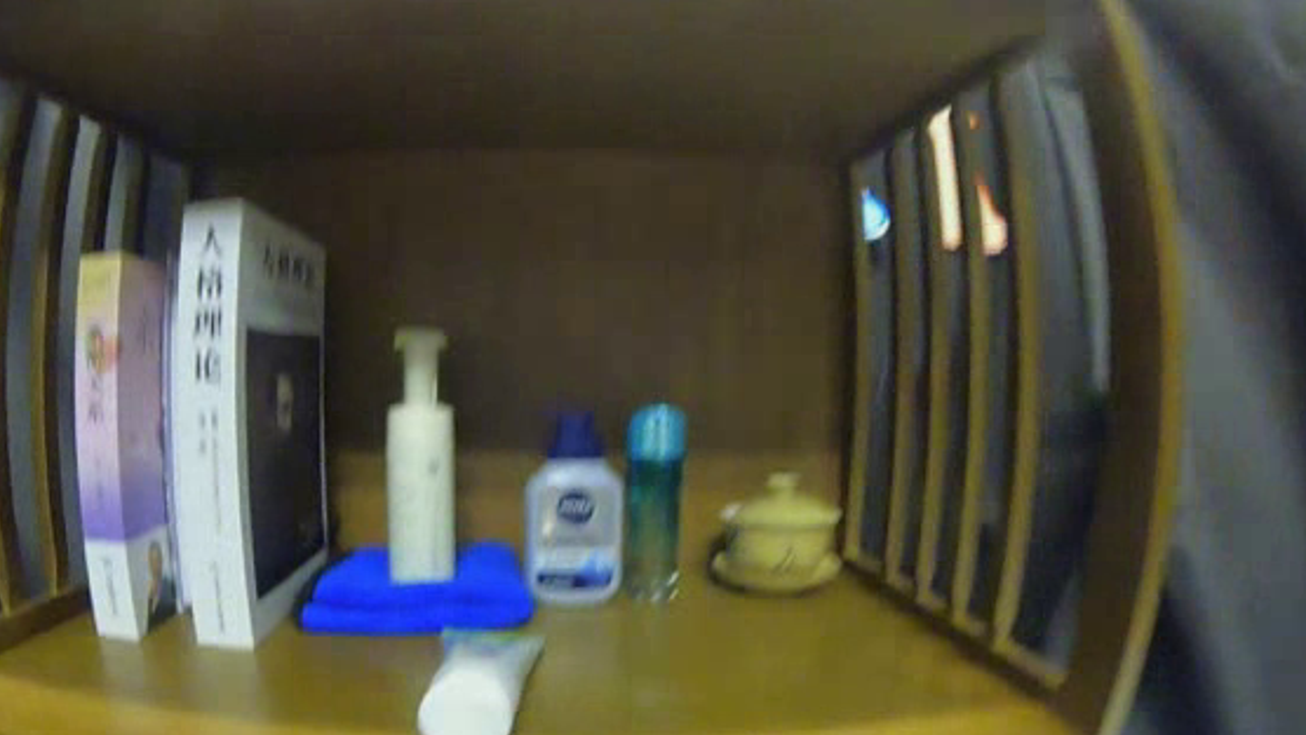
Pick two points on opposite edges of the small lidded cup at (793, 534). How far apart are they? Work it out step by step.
True size: about 8.1 cm
Opposite edges: (719, 534), (837, 534)
Size in the image = 837 - 719 = 118 px
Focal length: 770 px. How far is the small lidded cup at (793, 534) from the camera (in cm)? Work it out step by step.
Distance = focal length * true size / size in the image = 770 * 8.1 / 118 = 52.9 cm
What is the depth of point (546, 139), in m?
0.53
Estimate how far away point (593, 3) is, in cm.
31.4
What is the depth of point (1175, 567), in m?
0.77
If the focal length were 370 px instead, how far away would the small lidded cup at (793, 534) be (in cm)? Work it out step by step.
Distance = focal length * true size / size in the image = 370 * 8.1 / 118 = 25.4 cm
